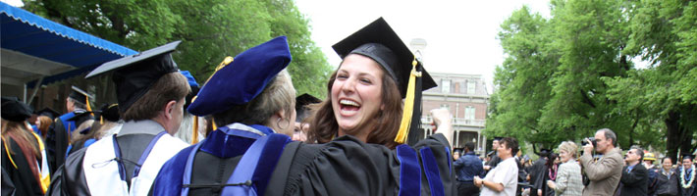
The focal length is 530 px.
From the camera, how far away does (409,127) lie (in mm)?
2414

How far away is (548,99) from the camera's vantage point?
25547 mm

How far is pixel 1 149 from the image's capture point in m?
4.29

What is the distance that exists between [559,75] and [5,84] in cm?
2089

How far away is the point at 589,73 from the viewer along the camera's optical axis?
69.9 feet

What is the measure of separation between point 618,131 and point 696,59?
9.09m

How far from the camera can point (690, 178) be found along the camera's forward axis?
40.2 feet

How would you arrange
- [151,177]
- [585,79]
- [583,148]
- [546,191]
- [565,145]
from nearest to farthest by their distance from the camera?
[151,177] < [583,148] < [565,145] < [546,191] < [585,79]

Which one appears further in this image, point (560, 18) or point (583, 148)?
point (560, 18)

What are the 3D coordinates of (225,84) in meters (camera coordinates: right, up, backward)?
(-0.45, 0.05, -1.92)

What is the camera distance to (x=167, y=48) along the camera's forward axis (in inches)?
101

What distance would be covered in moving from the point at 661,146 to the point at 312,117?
29.5 meters

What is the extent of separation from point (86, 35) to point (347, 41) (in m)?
6.62

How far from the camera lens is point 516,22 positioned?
1102 inches

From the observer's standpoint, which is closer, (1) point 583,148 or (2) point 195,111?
(2) point 195,111

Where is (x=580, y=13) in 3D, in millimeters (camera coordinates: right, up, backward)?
(9265, 3389, -21031)

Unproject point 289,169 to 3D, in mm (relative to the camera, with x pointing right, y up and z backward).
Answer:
(-195, -233, -1727)

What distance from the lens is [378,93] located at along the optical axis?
2377mm

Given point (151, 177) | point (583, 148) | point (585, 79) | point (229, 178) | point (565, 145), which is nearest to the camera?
point (229, 178)

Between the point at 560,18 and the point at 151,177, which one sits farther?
the point at 560,18

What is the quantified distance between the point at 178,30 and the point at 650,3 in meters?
14.2

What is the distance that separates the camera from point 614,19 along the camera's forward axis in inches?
779

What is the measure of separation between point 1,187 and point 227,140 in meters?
3.13
